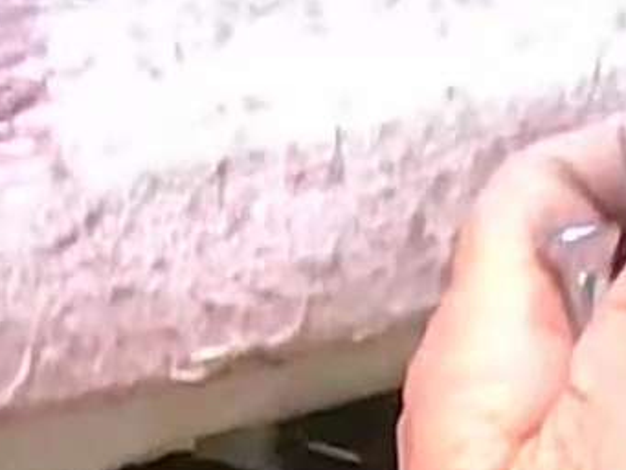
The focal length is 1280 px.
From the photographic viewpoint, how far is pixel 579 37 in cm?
23.4

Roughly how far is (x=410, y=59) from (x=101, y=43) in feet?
0.191

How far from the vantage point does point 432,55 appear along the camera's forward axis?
23.5 cm

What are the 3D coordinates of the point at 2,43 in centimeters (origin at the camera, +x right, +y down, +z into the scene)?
(-5.7, -3.6, 24.6)

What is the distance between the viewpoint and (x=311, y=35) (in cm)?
24.3

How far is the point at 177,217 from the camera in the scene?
0.231 m

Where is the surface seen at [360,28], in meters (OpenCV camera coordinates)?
(0.009, -0.039, 0.242)

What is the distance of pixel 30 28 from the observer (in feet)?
0.815

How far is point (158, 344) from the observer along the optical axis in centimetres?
22.7

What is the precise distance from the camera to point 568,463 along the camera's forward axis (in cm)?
17.1

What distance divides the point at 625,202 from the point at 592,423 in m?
0.049

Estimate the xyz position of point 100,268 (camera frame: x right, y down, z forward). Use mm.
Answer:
(-36, 6, 227)

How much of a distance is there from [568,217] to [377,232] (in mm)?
36

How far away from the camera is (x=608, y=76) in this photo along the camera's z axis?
229 millimetres

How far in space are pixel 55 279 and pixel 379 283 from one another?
55 mm

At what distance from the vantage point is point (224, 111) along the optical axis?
23.6 cm
